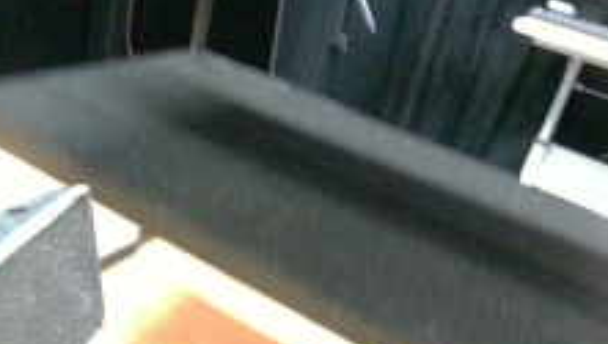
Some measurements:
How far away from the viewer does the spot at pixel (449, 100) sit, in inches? Around 84.6in
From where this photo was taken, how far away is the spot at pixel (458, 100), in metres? Around 2.132m
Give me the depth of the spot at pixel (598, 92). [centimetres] Around 170.3cm
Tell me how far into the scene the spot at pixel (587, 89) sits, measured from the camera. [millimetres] Around 1726mm
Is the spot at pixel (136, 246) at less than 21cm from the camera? No
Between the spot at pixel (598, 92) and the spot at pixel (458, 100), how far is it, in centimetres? Around 52.7cm
